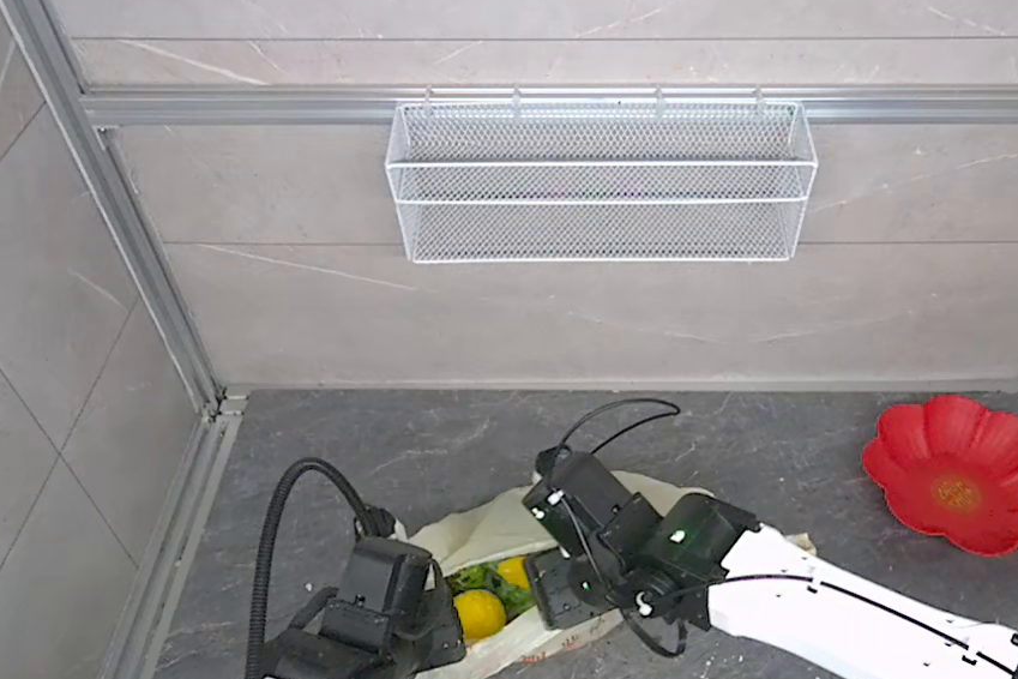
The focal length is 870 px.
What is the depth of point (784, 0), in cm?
86.6
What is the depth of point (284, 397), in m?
1.222
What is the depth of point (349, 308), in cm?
116.1
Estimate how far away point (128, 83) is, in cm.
92.8
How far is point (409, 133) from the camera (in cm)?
93.9
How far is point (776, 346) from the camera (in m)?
1.215
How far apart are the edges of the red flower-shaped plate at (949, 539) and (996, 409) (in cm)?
20.2
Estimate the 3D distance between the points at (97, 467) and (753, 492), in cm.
78.4
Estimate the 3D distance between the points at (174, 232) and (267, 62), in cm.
28.0
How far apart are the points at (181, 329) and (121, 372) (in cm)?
14.3
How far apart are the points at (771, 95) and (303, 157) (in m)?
0.522
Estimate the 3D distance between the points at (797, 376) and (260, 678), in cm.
90.7
